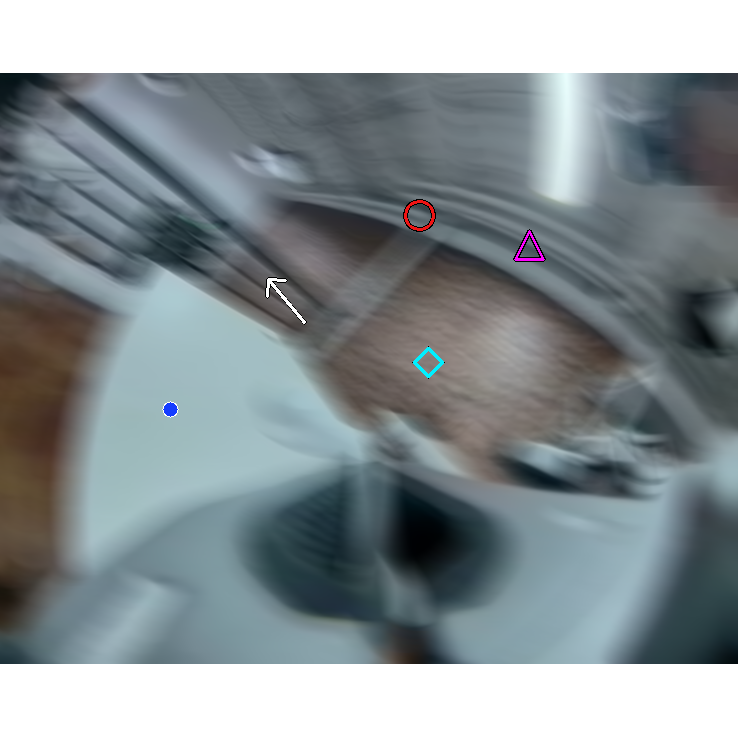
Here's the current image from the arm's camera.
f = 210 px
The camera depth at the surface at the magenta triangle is 1.5m.
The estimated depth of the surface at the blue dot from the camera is 0.2m.
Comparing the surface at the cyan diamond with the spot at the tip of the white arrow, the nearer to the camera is the surface at the cyan diamond.
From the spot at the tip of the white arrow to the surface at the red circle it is 2.5m.
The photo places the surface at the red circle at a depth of 2.0m.
